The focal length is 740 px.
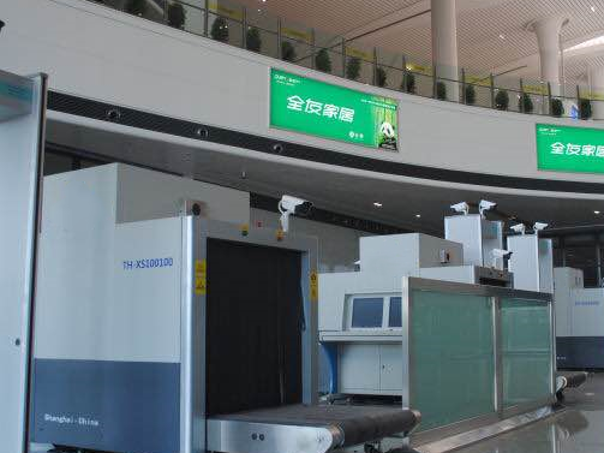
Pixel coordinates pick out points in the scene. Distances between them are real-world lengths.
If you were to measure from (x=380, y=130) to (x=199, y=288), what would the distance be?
12.9 m

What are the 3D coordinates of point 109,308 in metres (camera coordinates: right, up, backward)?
(-1.46, -0.62, -5.73)

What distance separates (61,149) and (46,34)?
11.8ft

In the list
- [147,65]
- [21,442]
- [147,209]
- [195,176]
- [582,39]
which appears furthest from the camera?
[582,39]

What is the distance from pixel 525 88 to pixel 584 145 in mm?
2350

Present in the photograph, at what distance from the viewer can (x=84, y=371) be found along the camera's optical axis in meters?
5.85

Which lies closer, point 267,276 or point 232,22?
point 267,276

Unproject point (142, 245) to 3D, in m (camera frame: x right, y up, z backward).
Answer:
(-1.18, -0.14, -5.57)

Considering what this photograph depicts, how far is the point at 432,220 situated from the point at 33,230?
21.4m

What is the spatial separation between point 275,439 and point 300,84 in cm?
1206

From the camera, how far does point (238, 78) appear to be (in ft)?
49.3

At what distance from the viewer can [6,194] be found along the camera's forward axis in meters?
5.36

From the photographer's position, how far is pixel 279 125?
15.6m

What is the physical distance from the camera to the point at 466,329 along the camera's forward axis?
7145mm

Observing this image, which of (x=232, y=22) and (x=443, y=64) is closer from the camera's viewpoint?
(x=232, y=22)

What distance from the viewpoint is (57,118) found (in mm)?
12042

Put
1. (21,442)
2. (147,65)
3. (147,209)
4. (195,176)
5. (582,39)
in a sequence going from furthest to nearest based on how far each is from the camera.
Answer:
(582,39) → (195,176) → (147,65) → (147,209) → (21,442)

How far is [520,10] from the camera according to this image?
25.6 meters

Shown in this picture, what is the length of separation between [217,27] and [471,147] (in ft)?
25.6

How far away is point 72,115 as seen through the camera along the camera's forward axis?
12.2 meters

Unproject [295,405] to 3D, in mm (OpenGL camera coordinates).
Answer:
(-48, -1471, -6157)

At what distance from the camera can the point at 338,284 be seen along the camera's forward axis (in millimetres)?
9651

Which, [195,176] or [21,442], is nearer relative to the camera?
[21,442]
